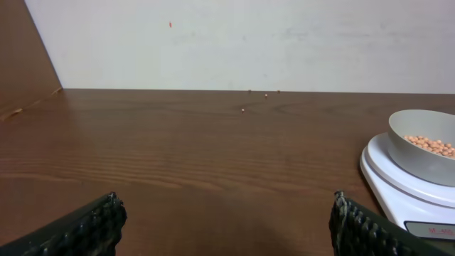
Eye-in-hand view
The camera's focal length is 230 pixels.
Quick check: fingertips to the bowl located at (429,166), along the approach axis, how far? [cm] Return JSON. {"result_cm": 14.1}
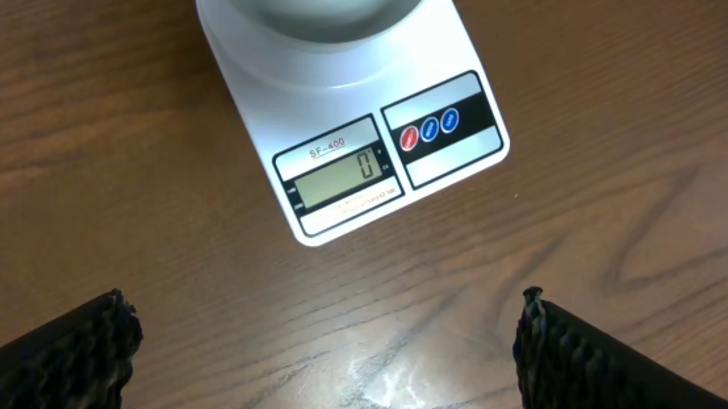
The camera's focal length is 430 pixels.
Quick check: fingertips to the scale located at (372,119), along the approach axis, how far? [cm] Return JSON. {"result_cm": 18.1}
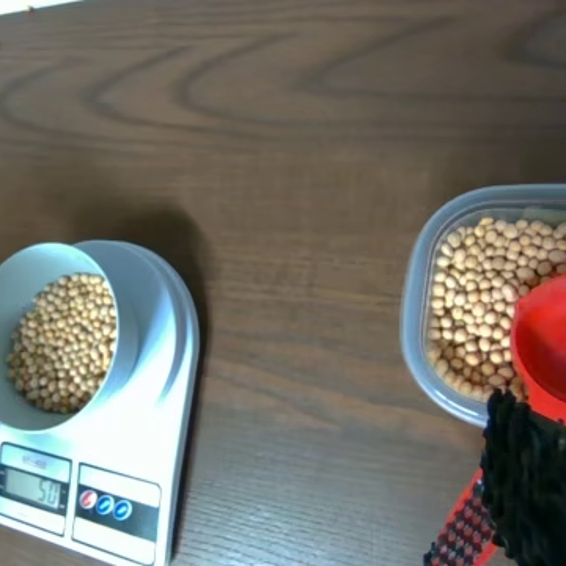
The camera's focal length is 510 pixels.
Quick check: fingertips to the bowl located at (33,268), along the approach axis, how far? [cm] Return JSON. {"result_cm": 24.9}
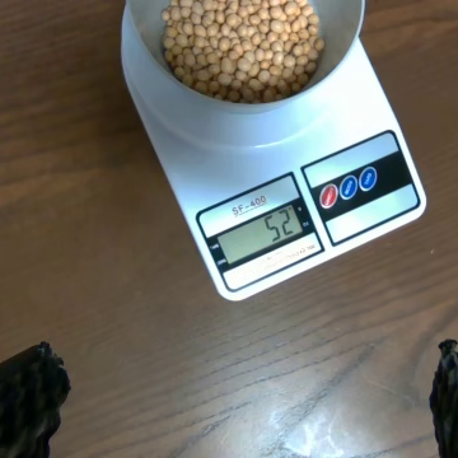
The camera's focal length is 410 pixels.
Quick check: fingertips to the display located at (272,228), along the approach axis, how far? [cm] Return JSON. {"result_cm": 16.6}
